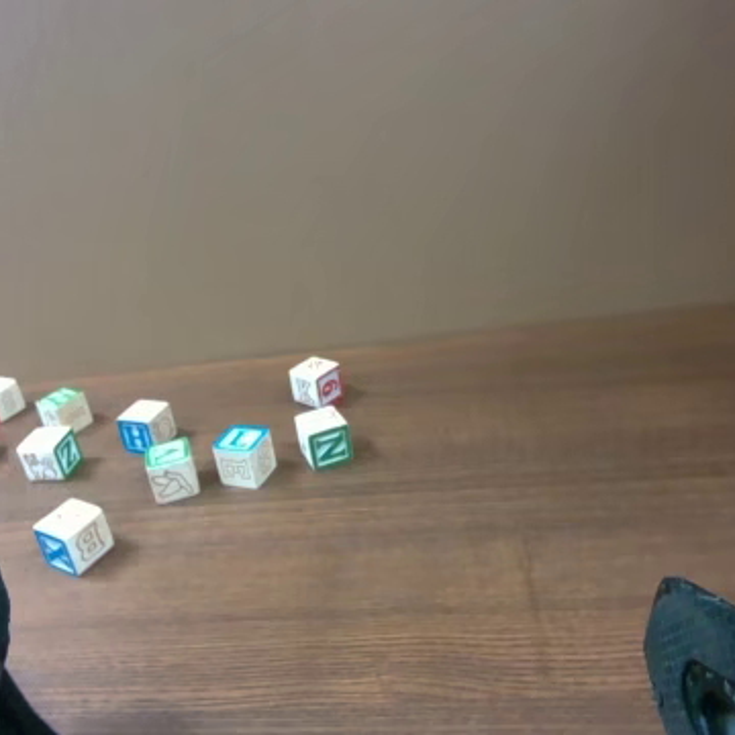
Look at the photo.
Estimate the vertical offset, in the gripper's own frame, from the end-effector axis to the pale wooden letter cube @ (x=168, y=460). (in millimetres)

170 mm down.

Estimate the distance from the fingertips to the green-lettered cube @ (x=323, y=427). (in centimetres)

Approximately 36 cm.

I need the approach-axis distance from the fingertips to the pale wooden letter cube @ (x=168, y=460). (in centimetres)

Approximately 30 cm.

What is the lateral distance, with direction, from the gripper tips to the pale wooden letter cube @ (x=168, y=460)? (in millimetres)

109 mm left.

